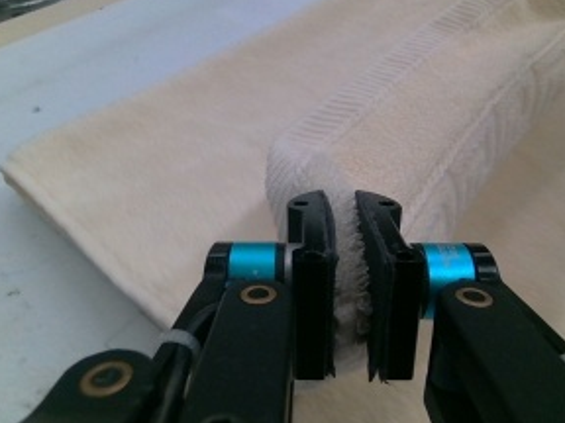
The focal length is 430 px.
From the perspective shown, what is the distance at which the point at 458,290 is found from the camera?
0.07m

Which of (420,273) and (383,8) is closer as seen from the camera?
(420,273)

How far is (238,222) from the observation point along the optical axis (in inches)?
9.04

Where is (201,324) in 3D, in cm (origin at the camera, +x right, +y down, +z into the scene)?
(-1.4, 1.9, 7.3)

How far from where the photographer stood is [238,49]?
347 mm

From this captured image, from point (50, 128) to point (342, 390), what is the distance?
0.773 ft

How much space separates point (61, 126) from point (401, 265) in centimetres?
25.8

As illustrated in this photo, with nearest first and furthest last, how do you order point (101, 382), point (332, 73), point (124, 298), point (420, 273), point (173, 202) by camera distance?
point (101, 382)
point (420, 273)
point (124, 298)
point (173, 202)
point (332, 73)

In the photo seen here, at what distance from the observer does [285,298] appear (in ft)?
0.23

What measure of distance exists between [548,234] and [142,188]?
8.99 inches

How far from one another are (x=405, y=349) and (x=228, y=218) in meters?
0.16

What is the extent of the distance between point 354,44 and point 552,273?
0.24 meters

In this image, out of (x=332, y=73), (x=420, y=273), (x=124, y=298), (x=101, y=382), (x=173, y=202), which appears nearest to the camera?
(x=101, y=382)

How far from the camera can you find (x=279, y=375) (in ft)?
0.18

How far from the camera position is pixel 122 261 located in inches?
8.21

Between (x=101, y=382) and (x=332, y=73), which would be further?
(x=332, y=73)

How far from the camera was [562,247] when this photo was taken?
224mm

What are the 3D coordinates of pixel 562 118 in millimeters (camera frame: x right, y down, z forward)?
(204, -68, 301)

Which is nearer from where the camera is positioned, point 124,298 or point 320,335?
point 320,335

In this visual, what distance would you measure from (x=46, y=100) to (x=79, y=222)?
125mm

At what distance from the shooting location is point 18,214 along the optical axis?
22.9cm

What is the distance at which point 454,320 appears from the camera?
6.7 centimetres

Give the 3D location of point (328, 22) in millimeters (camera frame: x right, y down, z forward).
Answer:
(42, -171, 381)
